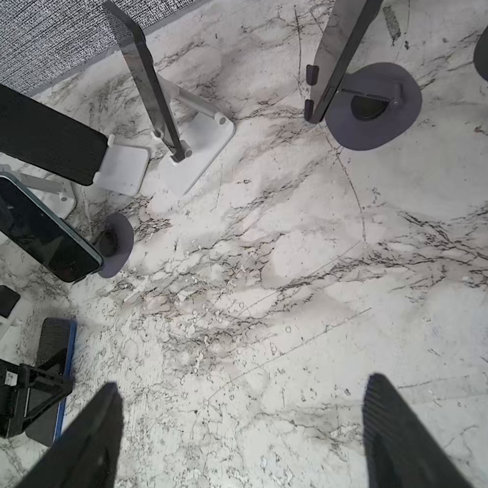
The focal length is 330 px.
1. When the phone at x=3, y=202 is dragged toward the photo's centre, which side of it leads, left or right?
[A] right
[B] left
A
2. Sorting detections by x descending, would the phone at x=3, y=202 come after or before an object sitting exactly at the image centre?
[A] before
[B] after
B
